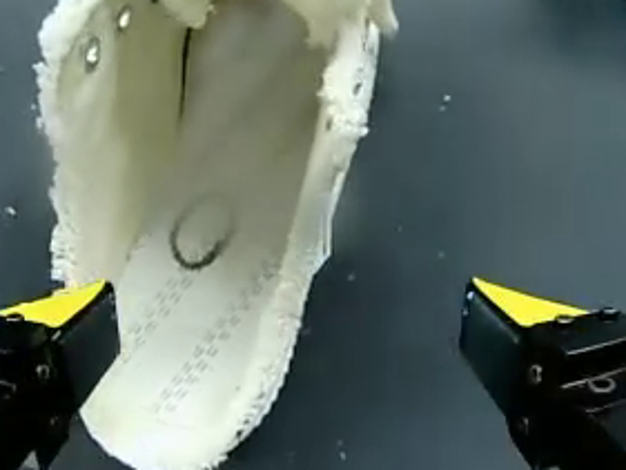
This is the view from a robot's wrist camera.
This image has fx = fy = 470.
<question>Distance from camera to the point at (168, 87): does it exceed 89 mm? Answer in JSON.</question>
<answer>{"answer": true}</answer>
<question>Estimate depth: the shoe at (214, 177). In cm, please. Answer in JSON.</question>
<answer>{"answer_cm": 19.3}</answer>
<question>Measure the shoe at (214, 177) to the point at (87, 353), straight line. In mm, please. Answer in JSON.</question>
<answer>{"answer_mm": 110}</answer>
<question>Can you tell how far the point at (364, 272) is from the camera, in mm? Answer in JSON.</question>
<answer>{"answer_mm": 205}</answer>
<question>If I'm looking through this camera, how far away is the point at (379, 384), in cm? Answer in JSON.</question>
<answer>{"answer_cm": 19.6}</answer>
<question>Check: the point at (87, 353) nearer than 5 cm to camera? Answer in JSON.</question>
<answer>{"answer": false}</answer>
